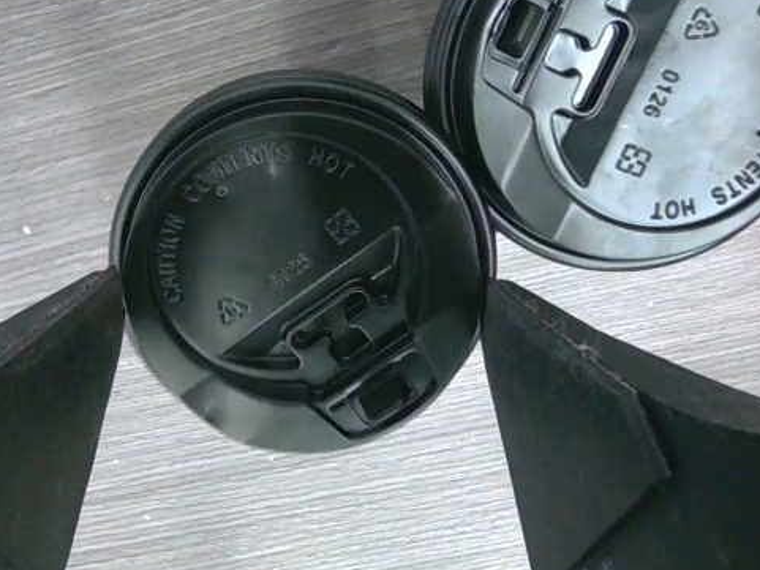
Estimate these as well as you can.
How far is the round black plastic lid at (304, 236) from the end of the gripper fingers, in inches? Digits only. 0.6
